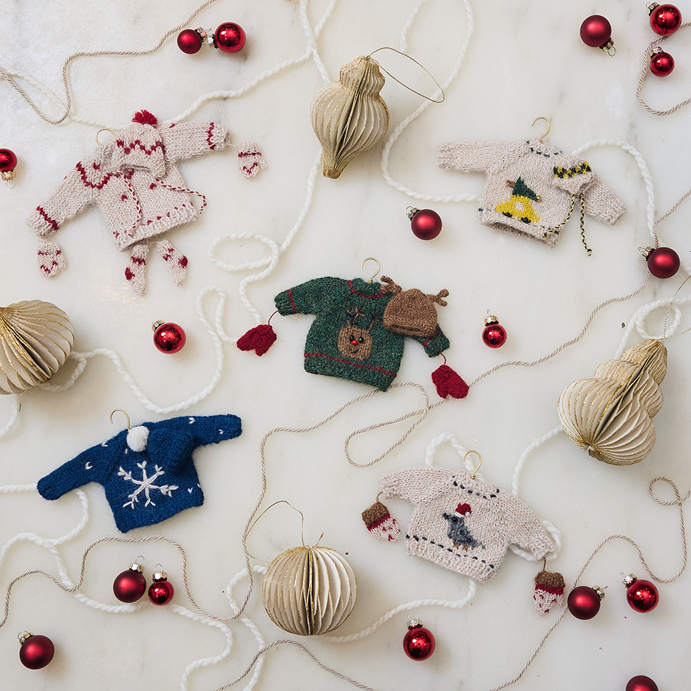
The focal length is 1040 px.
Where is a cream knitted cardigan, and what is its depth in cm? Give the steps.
Location: (134, 181)
Opposite edges: (36, 231), (227, 134)
Apparent size = √((227 − 36)² + (231 − 134)²) = 214 px
True size ≈ 13.6 cm
Depth = focal length × true size / apparent size = 1040 × 13.6 / 214 = 66.1 cm
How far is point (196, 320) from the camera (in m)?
0.66
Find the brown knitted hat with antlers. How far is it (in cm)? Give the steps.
Location: (411, 311)
Opposite edges: (386, 308), (436, 314)
Apparent size = √((436 − 386)² + (314 − 308)²) = 50 px
True size ≈ 3.1 cm
Depth = focal length × true size / apparent size = 1040 × 3.1 / 50 = 64.5 cm
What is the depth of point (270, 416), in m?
0.65
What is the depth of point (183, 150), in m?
0.66
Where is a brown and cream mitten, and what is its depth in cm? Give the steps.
Location: (548, 592)
Opposite edges: (543, 613), (552, 573)
Apparent size = √((552 − 543)² + (613 − 573)²) = 41 px
True size ≈ 2.5 cm
Depth = focal length × true size / apparent size = 1040 × 2.5 / 41 = 63.4 cm
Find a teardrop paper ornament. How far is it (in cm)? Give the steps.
Location: (616, 405)
Opposite edges: (587, 451), (659, 341)
Apparent size = √((659 − 587)² + (451 − 341)²) = 131 px
True size ≈ 7.8 cm
Depth = focal length × true size / apparent size = 1040 × 7.8 / 131 = 61.9 cm
